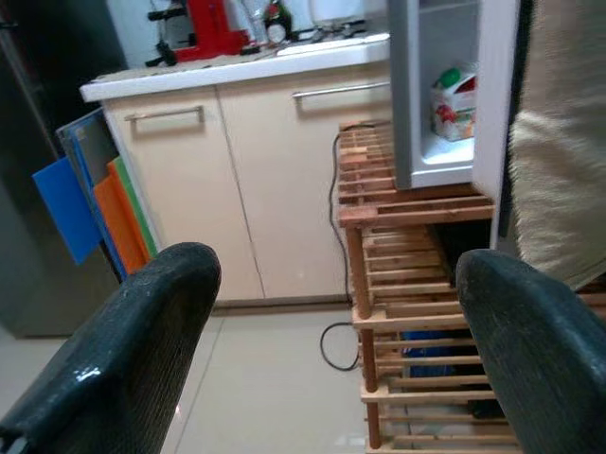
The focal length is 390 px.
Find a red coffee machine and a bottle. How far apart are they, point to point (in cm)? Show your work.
Red coffee machine: pixel (215, 40), depth ≈ 113.9 cm
Bottle: pixel (278, 18), depth ≈ 115.9 cm
Offset across the image ≈ 20.3 cm
Depth offset = 115.9 − 113.9 = 2.0 cm
Straight-line distance = √(offset across the image² + depth offset²) = √(20.3² + 2.0²) = 20.4 cm
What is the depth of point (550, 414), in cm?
6.5
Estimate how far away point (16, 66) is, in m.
0.886
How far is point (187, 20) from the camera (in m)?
1.188
